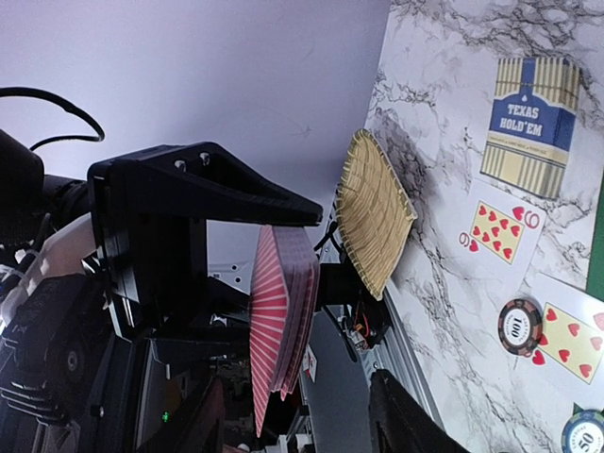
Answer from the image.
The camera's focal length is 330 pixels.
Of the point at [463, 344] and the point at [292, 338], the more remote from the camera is the point at [463, 344].
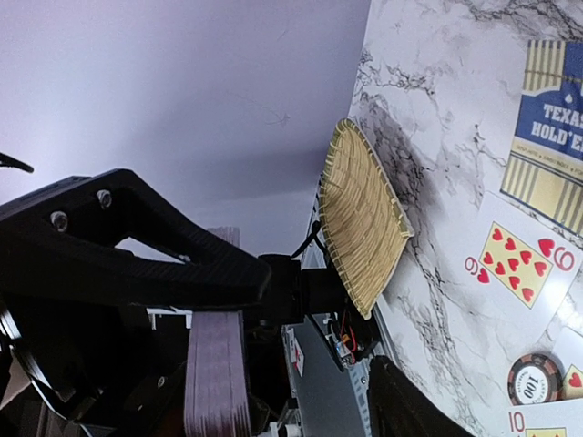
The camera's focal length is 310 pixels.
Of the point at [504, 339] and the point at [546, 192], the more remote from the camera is the point at [504, 339].
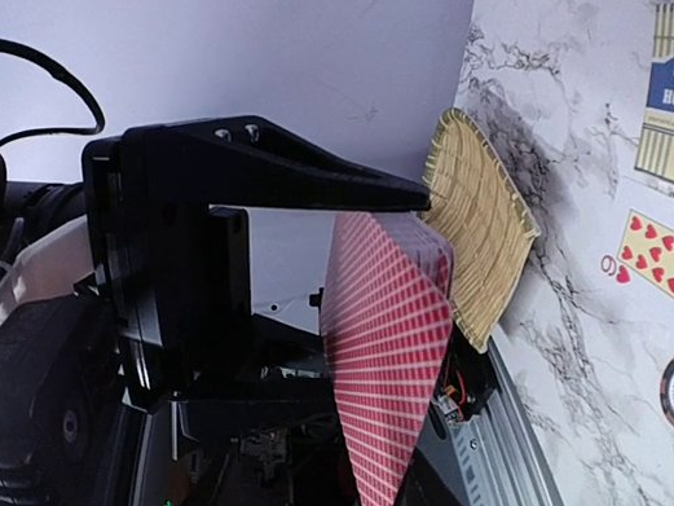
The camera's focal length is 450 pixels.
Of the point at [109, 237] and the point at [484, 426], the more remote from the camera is the point at [484, 426].
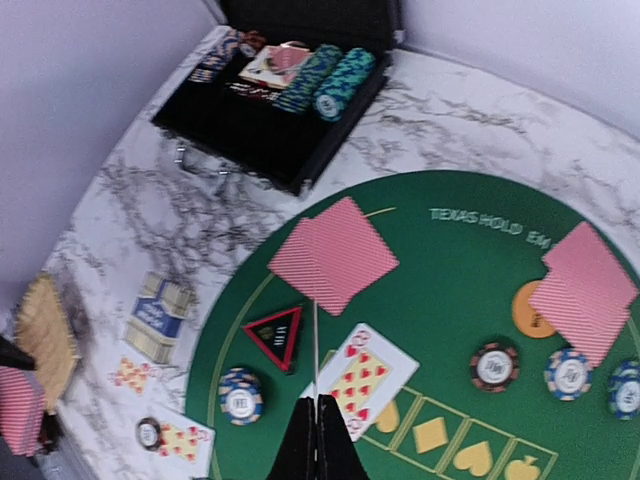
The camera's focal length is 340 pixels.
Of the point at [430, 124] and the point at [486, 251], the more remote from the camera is the point at [430, 124].
